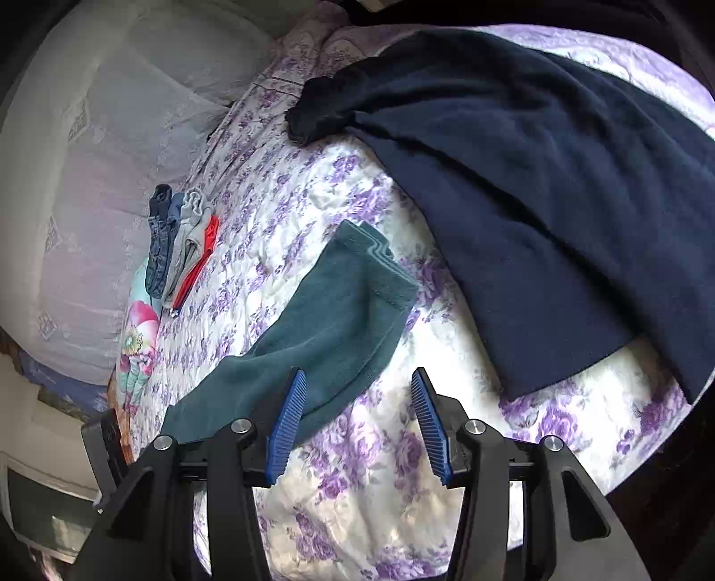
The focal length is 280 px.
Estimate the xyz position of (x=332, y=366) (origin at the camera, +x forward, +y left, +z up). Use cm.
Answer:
(16.2, 1.6, -3.7)

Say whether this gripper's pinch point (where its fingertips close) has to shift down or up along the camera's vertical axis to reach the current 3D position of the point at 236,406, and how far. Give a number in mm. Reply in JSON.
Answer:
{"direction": "down", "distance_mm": 56}

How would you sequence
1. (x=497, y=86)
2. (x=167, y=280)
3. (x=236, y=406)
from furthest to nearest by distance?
1. (x=167, y=280)
2. (x=236, y=406)
3. (x=497, y=86)

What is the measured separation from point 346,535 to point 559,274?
177 millimetres

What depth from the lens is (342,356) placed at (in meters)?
0.160

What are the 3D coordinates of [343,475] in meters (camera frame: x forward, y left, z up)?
(0.136, 0.009, -0.097)

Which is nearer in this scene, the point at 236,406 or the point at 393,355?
the point at 393,355

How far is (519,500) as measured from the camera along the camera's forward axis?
0.255 feet

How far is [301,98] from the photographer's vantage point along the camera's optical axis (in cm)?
48.0

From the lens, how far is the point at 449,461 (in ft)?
0.211

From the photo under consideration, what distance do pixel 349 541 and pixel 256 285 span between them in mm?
267

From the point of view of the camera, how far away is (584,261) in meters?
0.085

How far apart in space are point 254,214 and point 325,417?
1.195 feet

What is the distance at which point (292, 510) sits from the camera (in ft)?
0.490

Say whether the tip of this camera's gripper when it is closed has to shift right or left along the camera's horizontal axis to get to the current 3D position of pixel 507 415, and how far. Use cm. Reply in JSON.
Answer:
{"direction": "right", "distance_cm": 6.0}

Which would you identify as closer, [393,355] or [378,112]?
[393,355]

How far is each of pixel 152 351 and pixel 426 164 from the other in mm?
786

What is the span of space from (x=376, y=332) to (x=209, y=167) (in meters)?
0.733

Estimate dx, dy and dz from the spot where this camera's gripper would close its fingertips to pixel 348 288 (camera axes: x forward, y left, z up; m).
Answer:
(0.047, 0.008, 0.047)

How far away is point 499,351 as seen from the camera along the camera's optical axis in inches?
3.85

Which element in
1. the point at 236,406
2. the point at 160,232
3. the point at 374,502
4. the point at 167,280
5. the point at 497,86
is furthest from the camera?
the point at 167,280

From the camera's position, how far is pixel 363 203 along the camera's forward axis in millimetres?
213

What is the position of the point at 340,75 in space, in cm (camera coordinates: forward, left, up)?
(39.0, 3.6, 43.6)

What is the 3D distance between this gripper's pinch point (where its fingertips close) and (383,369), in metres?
0.018

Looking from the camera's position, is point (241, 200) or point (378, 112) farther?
point (241, 200)

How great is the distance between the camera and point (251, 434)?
0.071m

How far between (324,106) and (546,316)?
0.465 meters
